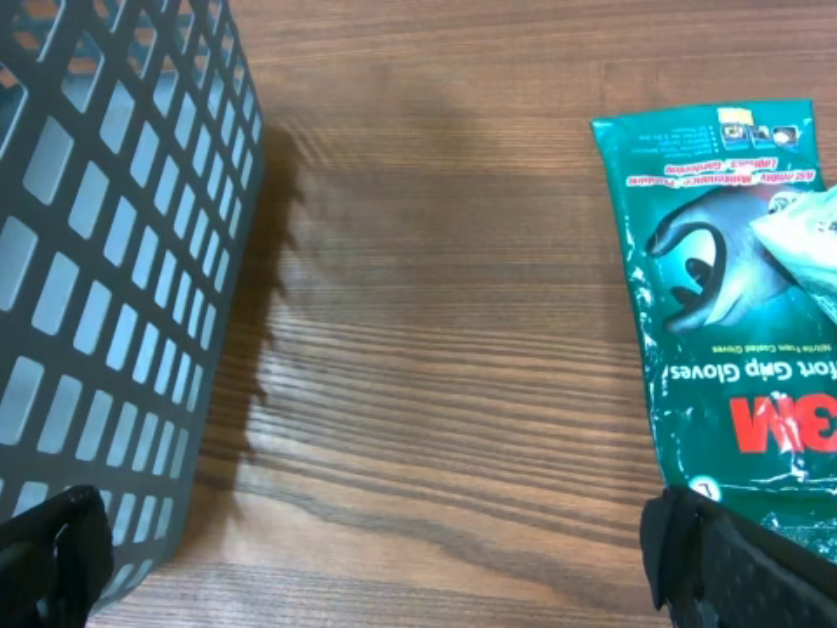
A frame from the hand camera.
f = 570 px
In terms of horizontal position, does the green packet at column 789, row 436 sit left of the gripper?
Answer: no
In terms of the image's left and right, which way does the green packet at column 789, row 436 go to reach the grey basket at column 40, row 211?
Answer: left
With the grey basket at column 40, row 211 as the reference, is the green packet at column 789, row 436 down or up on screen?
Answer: down
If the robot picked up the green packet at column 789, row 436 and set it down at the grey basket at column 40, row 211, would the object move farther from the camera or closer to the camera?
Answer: closer
